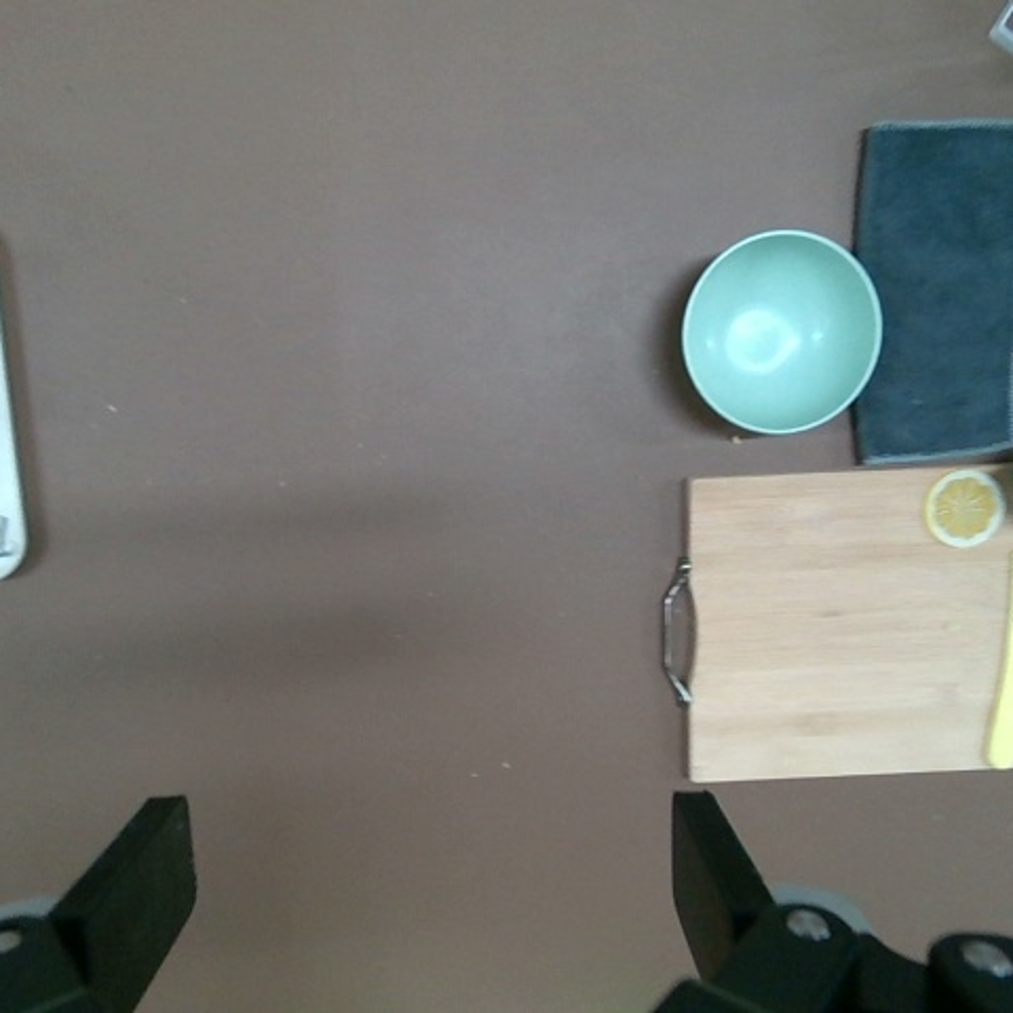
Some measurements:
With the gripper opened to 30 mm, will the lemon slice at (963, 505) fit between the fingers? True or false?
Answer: False.
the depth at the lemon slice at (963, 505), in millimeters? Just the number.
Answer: 599
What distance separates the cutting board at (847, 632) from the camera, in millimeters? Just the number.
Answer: 615
